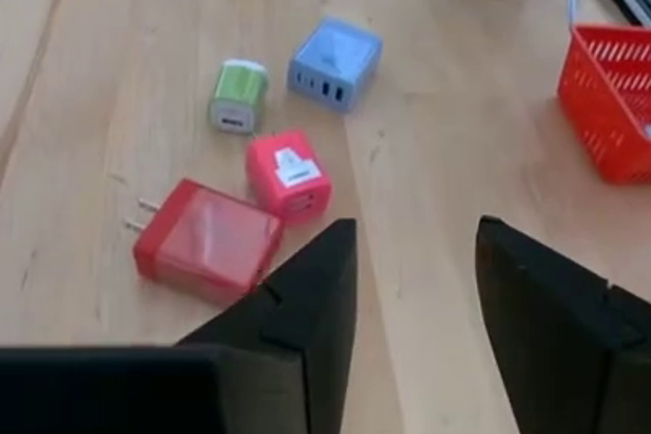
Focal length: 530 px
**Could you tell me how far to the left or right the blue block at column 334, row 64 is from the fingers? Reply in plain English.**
The horizontal offset in the image from the tool tip to the blue block at column 334, row 64 is 3.0cm left.

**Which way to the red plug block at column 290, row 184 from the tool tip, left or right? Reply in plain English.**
The side of the gripper that the red plug block at column 290, row 184 is on is the left.

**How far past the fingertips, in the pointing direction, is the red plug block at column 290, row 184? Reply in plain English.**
The forward distance from the fingertips along the gripper's axis to the red plug block at column 290, row 184 is 13.8cm.

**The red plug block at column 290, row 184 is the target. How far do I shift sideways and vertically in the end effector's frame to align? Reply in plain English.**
In the tool frame, pointing the fingers straight at the red plug block at column 290, row 184 calls for a shift of 4.7cm left and 5.2cm down.

